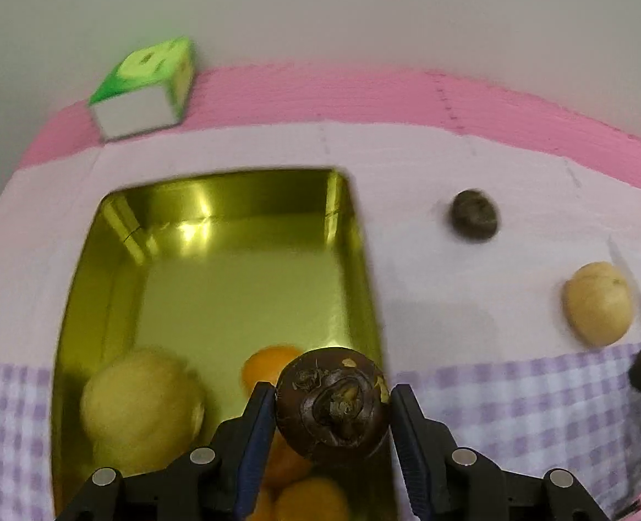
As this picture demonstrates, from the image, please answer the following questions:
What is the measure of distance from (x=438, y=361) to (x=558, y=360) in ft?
0.328

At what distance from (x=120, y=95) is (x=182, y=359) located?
0.265 m

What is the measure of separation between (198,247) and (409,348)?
157 millimetres

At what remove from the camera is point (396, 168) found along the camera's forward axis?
28.2cm

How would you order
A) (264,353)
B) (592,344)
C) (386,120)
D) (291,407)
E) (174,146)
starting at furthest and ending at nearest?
(386,120)
(174,146)
(592,344)
(264,353)
(291,407)

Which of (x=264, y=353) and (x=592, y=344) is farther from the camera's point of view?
(x=592, y=344)

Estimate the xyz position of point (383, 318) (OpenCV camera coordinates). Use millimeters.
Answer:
(39, 36, 206)

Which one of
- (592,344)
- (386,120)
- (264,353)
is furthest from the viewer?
(386,120)

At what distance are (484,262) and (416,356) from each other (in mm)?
97

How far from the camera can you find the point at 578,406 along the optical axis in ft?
0.569

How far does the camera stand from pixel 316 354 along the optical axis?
11.1 cm

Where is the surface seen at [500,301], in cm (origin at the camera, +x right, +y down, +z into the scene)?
(12.8, 2.7, 21.6)

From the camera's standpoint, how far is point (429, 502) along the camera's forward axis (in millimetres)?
58

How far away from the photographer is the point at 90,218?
245 mm

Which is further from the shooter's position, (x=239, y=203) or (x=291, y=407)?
(x=239, y=203)

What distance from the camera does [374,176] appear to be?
274 millimetres

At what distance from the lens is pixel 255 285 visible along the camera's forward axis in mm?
214

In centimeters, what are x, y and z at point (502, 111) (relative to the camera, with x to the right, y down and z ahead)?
(22.8, -19.9, 36.1)

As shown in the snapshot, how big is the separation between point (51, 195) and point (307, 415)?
0.343m

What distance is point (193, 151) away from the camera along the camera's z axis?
0.290 m

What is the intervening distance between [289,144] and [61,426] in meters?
0.275

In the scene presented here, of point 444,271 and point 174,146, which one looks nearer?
point 444,271

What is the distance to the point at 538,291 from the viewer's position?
0.223 metres
